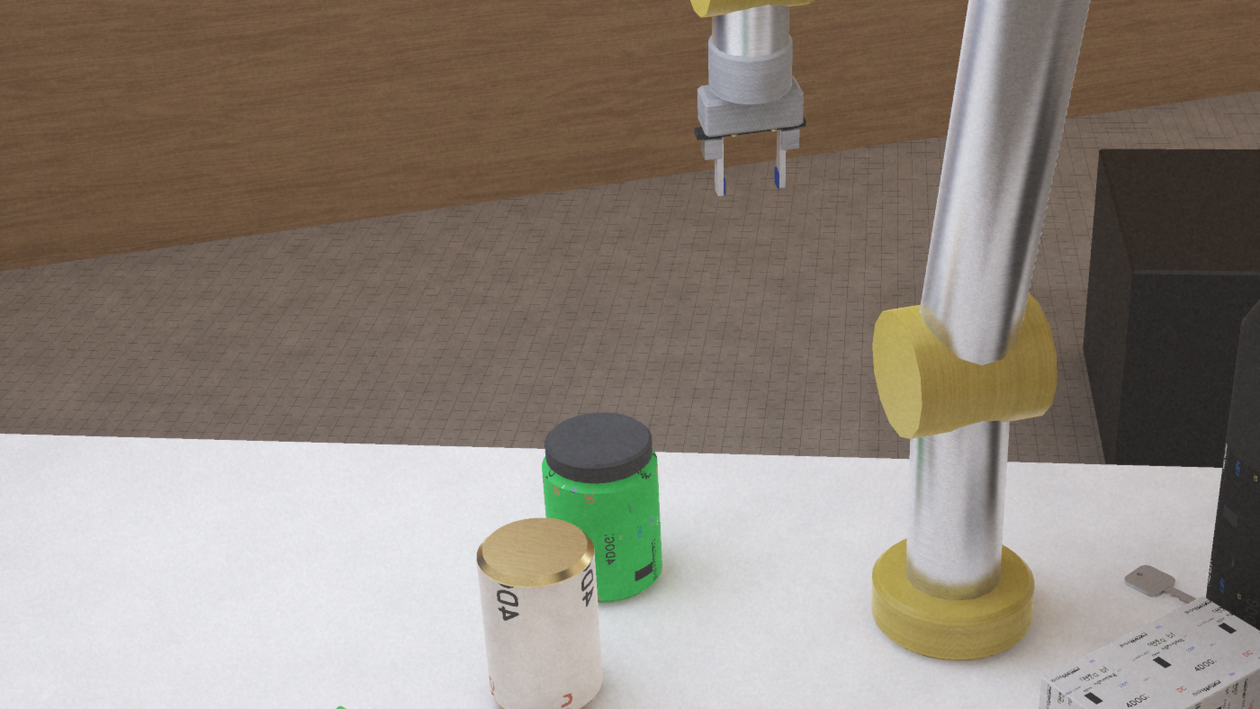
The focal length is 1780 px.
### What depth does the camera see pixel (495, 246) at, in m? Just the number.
3.25

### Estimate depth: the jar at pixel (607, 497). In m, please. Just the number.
1.19

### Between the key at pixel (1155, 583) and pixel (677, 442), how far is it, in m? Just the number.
1.41

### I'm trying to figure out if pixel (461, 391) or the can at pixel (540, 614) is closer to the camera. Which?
can at pixel (540, 614)

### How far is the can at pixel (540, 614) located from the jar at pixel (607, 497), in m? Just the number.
0.13

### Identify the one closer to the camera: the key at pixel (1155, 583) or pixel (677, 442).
key at pixel (1155, 583)

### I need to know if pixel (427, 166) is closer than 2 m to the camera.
No.

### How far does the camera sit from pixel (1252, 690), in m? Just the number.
1.04

